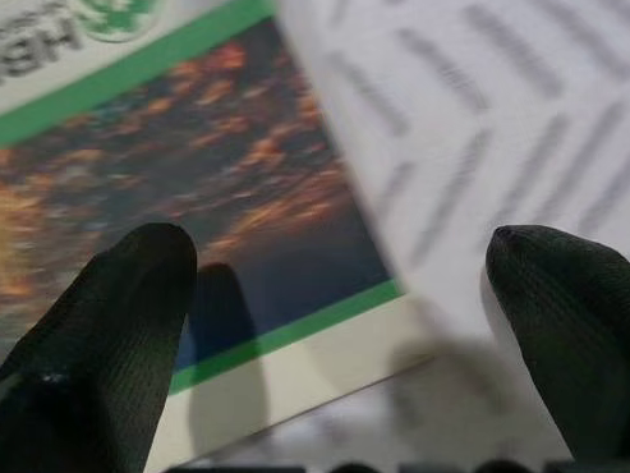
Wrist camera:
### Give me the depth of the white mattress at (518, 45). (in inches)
Around 5.1in

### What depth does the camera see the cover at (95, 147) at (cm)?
Around 13.4cm

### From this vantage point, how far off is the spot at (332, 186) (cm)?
Around 12.9cm

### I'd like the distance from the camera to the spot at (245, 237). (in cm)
Around 13.0cm

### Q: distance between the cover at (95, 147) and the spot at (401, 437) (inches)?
Around 4.2in

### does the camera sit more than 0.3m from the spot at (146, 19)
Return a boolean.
False

